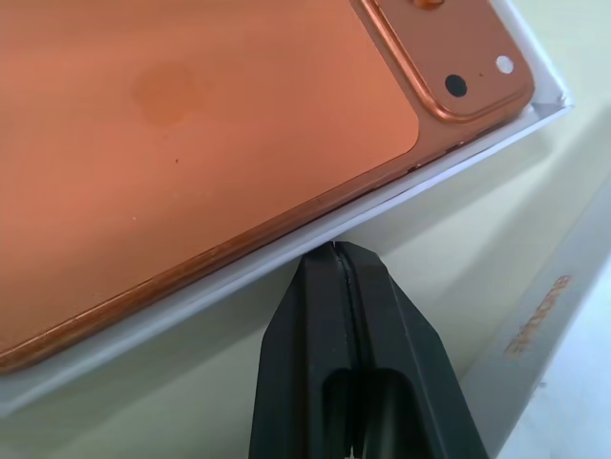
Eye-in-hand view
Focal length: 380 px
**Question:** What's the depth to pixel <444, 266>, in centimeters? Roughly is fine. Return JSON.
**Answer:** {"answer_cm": 11}

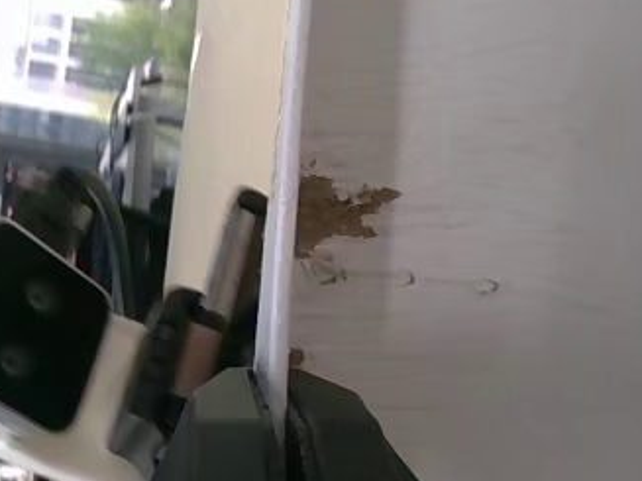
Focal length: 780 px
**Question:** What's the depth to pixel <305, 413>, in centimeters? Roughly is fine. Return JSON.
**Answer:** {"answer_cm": 8}

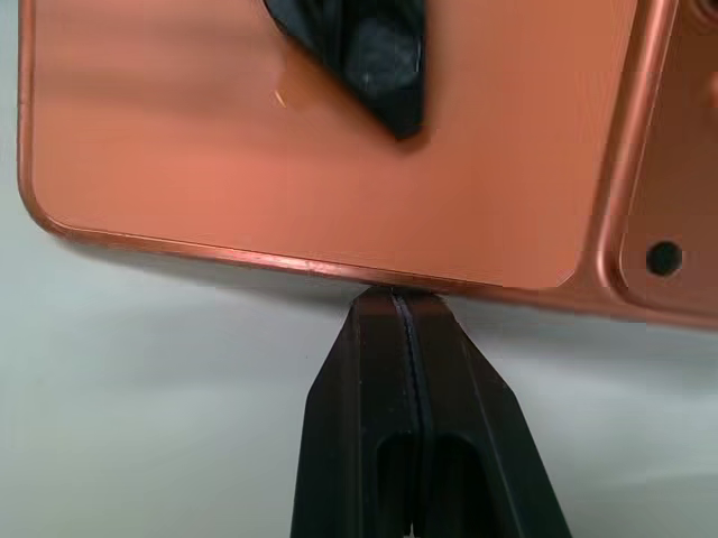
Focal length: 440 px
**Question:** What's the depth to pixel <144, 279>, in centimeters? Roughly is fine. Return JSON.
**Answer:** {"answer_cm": 10}

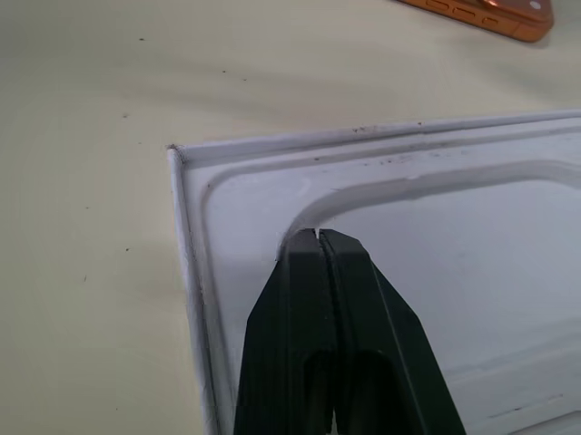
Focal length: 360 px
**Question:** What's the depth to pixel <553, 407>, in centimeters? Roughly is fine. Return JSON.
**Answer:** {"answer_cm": 9}

